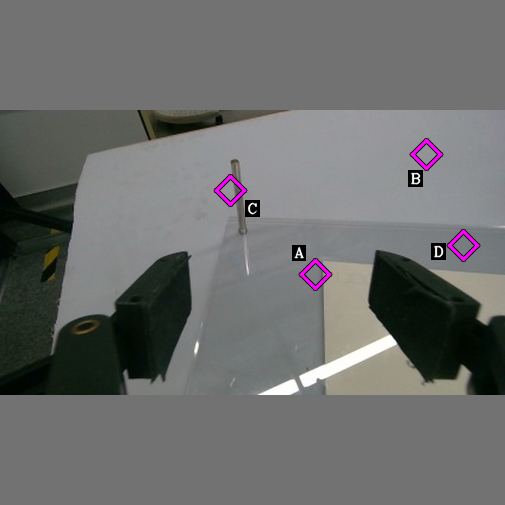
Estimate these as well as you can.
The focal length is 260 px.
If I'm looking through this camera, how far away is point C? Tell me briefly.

I'd say 27.2 cm.

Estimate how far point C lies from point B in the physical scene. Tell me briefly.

Around 23.2 cm.

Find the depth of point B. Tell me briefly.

Roughly 29.7 cm.

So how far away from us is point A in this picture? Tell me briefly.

I'd estimate 19.8 cm.

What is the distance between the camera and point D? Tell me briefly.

20.8 cm from the camera.

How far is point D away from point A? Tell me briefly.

Straight line: 12.5 cm.

